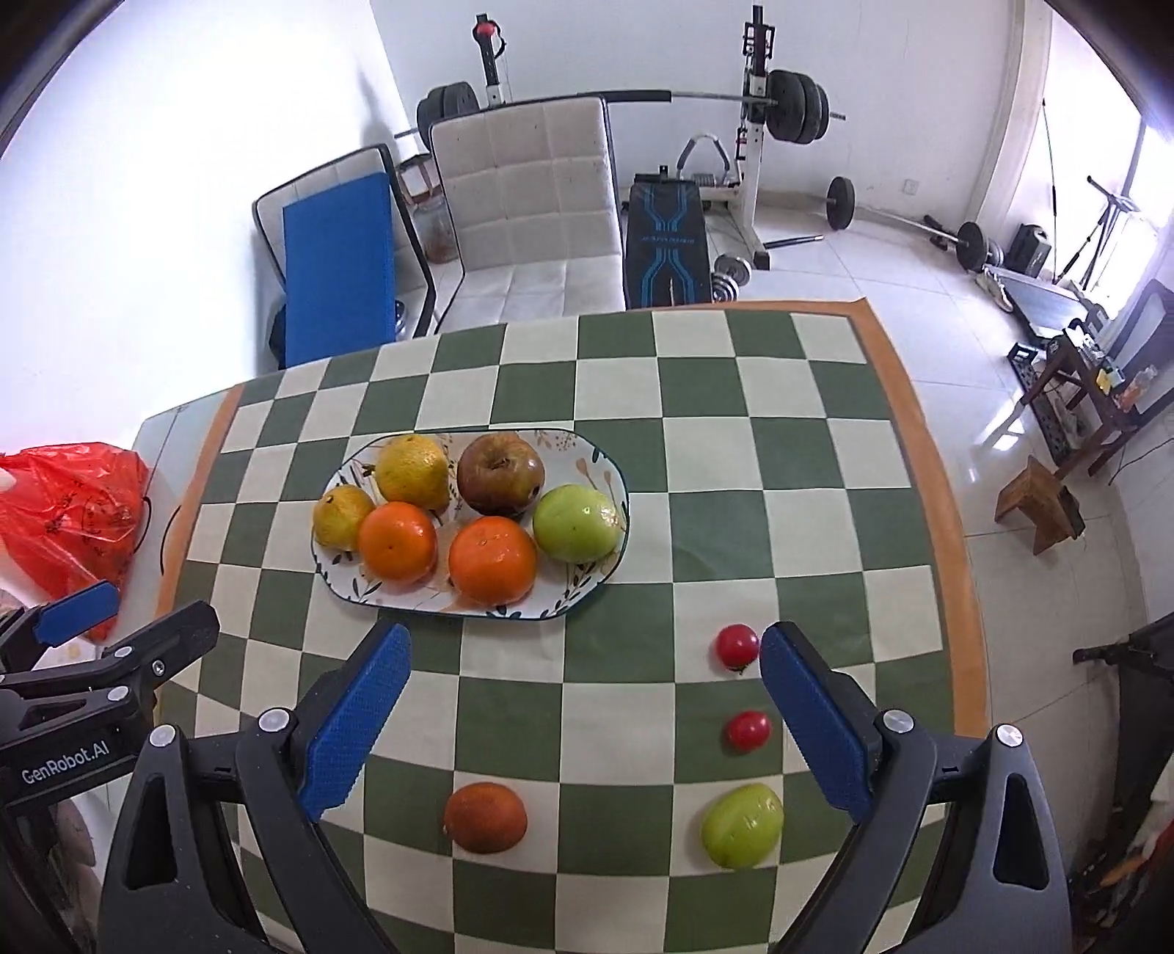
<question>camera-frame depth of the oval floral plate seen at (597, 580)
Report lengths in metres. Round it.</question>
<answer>About 0.31 m from the camera.</answer>
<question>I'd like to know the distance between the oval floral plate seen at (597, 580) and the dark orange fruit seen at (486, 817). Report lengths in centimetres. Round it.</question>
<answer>My estimate is 18 cm.</answer>
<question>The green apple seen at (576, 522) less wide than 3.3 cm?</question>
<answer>No</answer>
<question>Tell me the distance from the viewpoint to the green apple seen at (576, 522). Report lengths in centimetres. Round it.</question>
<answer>30 cm, roughly.</answer>
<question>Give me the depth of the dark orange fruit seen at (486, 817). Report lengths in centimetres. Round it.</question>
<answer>The dark orange fruit seen at (486, 817) sits about 22 cm away.</answer>
